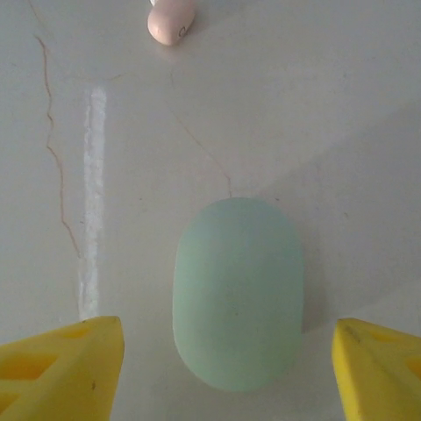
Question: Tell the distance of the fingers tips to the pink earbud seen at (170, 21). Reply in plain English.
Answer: That's about 11.8cm.

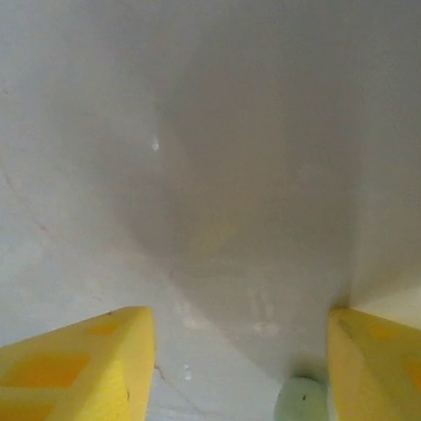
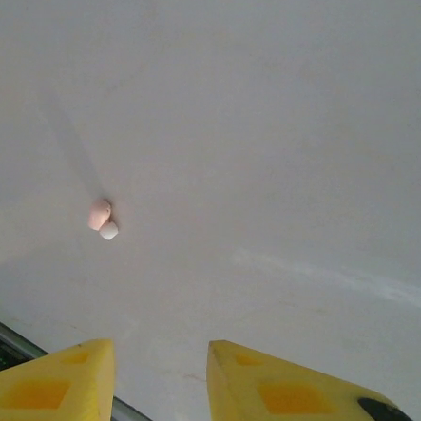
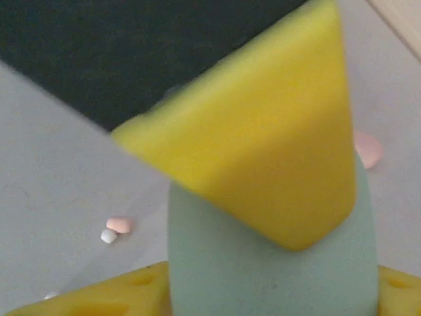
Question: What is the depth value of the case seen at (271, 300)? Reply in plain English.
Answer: Around 7.8cm.

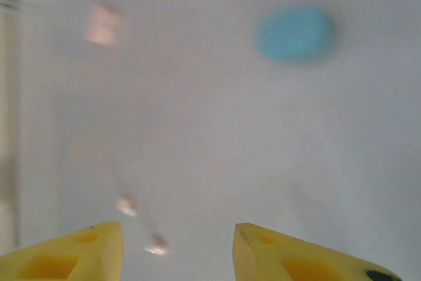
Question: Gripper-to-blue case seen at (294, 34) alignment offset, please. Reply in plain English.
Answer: Move 9.4cm to the right and 2.8cm up.

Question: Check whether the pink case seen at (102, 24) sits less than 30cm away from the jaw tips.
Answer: no

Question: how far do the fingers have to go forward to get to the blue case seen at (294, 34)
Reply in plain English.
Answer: Roughly 18.6cm.

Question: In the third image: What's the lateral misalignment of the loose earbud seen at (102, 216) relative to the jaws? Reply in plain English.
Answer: 3.7cm to the left to line up with the loose earbud seen at (102, 216).

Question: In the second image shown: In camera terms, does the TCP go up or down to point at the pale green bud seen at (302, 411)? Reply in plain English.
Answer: Nudge it down.

